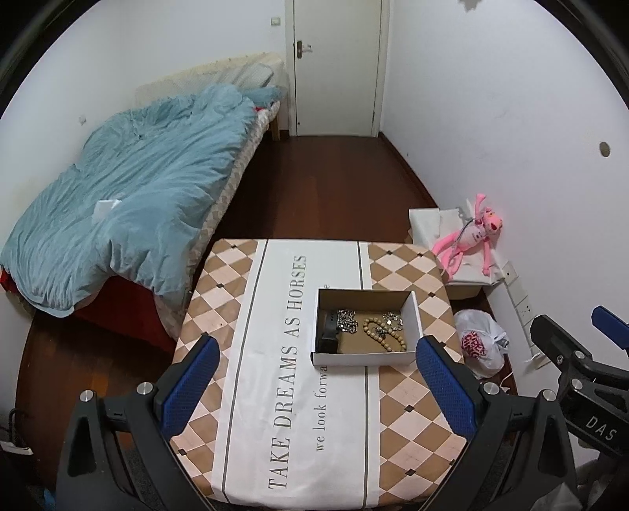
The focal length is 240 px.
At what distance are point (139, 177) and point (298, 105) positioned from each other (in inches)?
74.11

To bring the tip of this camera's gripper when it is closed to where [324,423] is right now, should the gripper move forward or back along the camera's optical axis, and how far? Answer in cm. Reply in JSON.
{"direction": "forward", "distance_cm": 20.3}

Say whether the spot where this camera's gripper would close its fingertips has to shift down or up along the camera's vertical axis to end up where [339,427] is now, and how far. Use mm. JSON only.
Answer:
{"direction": "down", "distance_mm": 225}

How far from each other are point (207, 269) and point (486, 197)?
1116mm

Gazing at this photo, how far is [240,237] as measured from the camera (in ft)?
4.12

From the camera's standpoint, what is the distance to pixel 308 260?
0.56 meters

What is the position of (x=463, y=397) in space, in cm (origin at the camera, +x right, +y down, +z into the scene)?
(5.2, 4.6, 6.4)

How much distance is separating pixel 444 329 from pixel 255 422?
401 mm

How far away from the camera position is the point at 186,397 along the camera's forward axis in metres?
0.07

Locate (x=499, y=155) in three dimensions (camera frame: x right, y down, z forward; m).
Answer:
(0.762, -0.463, 0.706)

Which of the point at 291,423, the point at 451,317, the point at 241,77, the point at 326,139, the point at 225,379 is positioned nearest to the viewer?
the point at 291,423

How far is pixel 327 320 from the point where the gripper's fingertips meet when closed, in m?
0.27

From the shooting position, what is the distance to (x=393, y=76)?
157.7 cm

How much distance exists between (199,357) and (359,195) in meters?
1.56

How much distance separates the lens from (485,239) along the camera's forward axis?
0.84 m

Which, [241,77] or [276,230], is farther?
[241,77]

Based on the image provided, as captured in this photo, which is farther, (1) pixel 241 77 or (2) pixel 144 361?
(1) pixel 241 77

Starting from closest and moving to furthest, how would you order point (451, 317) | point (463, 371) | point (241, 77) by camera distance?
point (463, 371) < point (451, 317) < point (241, 77)

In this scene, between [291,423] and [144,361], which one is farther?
[144,361]

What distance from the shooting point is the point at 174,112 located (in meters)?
1.31

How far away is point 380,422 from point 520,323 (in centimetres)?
76.0

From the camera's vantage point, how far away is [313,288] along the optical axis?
1.667ft

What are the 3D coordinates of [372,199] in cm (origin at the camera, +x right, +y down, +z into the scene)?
(36.6, -44.5, 150.5)

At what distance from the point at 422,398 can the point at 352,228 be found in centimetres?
105.5

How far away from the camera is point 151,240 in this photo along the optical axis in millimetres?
437

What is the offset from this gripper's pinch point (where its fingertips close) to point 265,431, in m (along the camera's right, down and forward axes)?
(-0.082, 0.233, 0.190)

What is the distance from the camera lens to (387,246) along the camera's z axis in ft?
1.93
